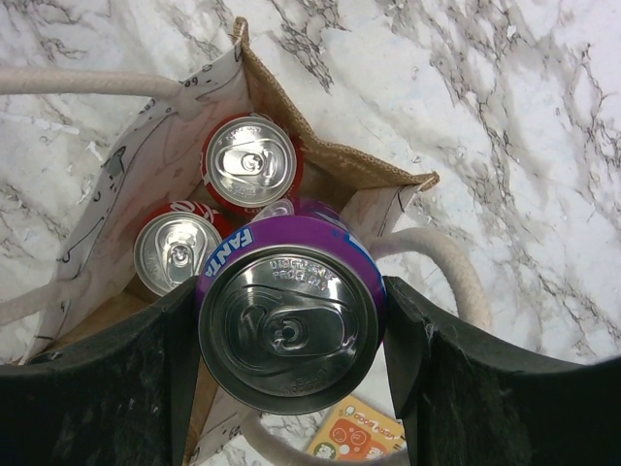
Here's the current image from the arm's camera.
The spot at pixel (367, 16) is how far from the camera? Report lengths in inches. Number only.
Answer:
13.4
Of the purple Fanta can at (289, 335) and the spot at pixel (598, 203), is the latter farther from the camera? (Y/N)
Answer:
Y
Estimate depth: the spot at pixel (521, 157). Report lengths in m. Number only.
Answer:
0.373
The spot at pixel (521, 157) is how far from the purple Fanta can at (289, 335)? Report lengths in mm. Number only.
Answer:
352
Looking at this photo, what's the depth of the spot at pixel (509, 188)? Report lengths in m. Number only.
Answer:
0.375
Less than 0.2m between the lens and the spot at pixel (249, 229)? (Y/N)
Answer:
Y
